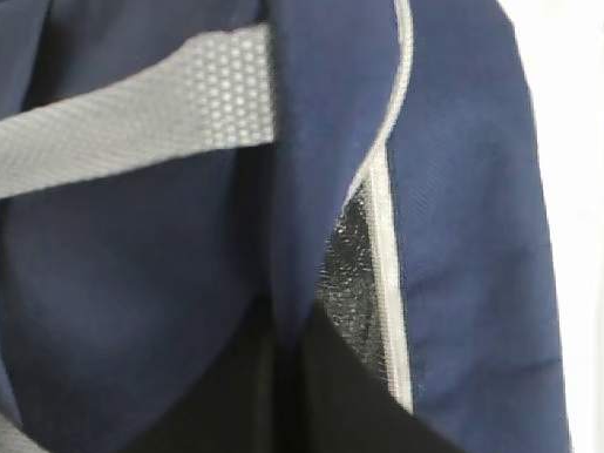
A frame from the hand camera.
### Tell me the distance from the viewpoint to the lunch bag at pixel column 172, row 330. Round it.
14 centimeters

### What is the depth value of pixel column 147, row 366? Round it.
14 centimeters

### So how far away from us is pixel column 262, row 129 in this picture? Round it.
11 centimeters

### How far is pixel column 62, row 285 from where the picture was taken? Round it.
14 centimeters

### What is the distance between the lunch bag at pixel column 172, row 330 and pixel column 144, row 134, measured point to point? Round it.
5 centimeters

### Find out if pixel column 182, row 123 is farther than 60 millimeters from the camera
Yep

